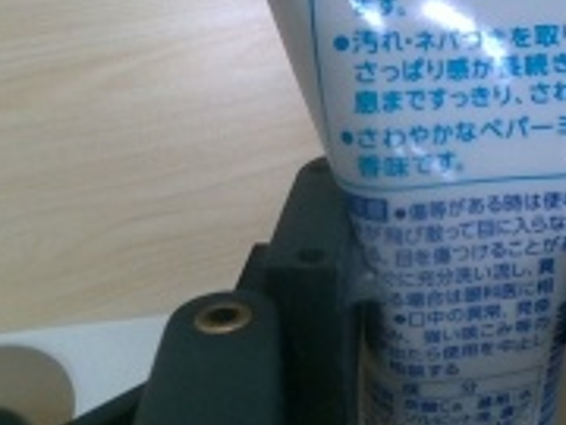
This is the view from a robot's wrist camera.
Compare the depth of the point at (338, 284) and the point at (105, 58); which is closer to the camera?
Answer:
The point at (338, 284)
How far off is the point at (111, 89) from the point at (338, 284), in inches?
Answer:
Roughly 8.0 inches
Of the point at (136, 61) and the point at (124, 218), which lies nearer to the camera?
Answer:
The point at (124, 218)
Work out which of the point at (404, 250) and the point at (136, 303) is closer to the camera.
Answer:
The point at (404, 250)
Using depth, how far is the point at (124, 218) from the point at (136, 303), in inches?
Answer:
Roughly 1.2 inches
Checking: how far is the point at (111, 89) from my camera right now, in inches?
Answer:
Roughly 10.3 inches
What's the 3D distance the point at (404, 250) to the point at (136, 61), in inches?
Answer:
Roughly 8.3 inches
